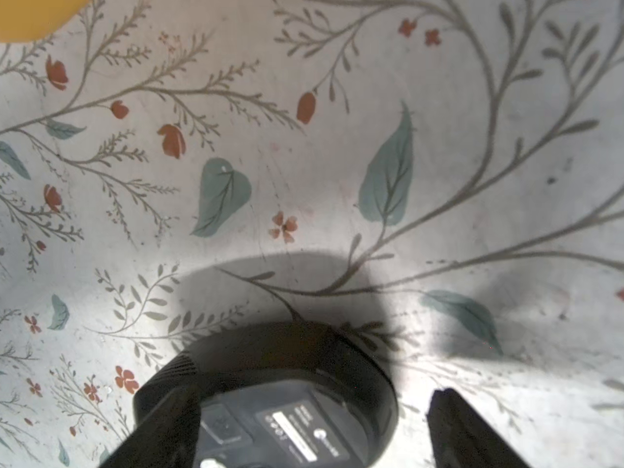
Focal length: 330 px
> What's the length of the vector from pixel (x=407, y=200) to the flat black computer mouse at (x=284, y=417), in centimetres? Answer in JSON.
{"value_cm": 7.4}
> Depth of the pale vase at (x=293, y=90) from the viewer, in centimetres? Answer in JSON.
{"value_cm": null}
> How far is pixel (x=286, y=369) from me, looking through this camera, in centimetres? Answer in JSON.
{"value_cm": 10.2}
